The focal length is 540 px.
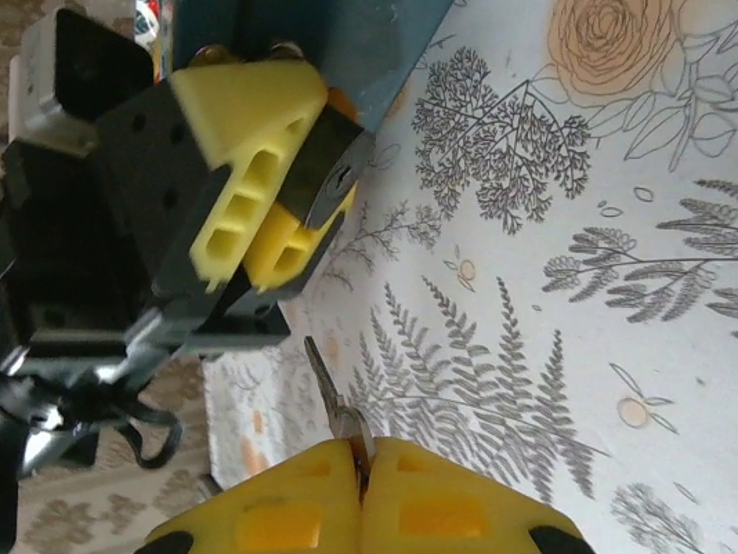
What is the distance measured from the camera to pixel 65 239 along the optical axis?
0.150m

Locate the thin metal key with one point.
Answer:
(325, 390)

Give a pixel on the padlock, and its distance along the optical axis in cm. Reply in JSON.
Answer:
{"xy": [333, 172], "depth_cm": 14.7}

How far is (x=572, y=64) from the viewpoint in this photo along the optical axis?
5.95 inches

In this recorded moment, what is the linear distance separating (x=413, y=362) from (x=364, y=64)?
0.415ft

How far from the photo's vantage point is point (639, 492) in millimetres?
147

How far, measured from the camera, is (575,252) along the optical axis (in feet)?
0.515

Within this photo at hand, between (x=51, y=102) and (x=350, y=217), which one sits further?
(x=350, y=217)

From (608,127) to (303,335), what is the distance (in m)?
0.234

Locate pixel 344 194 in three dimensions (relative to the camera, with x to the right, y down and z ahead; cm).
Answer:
(-0.7, -2.4, 15.8)

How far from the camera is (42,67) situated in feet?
0.582

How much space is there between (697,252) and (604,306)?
2.9 centimetres

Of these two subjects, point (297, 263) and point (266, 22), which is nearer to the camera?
point (266, 22)

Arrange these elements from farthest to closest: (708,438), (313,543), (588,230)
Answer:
(588,230), (708,438), (313,543)

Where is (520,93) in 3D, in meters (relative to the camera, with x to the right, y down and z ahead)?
(0.047, -0.058, 0.169)

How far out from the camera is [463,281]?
201mm

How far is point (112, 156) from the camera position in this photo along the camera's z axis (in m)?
0.152

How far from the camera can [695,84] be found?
0.406 feet

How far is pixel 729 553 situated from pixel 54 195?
0.197 meters
